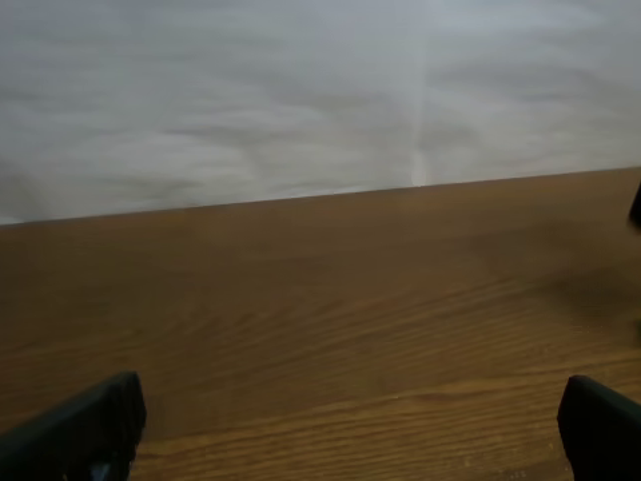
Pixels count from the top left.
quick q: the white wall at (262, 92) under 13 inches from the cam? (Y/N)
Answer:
N
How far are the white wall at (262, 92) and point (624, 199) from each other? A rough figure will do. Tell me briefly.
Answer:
Just about 21 inches.
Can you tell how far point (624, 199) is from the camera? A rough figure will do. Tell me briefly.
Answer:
Depth: 24 inches.
